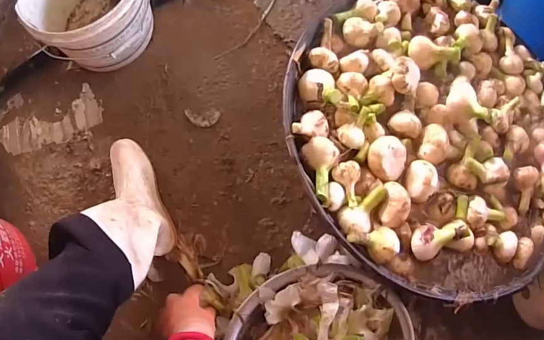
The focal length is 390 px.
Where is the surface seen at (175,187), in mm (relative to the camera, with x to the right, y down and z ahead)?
(-190, 35, 751)

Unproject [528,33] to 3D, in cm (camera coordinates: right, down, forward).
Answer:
(64.8, -31.3, 76.5)

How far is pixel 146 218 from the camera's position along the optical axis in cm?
61.7

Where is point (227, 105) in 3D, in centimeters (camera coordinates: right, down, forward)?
(-9.3, -13.7, 81.2)

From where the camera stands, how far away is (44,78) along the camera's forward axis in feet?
2.70

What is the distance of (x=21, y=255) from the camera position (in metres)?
0.63

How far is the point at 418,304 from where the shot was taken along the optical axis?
0.73 meters

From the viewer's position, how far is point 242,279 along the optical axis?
672 millimetres

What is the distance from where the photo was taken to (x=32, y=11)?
0.64 meters

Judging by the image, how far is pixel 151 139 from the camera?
781mm

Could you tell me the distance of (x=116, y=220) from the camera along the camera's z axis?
1.855 ft

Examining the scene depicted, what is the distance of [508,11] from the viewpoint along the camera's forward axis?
84.2 cm
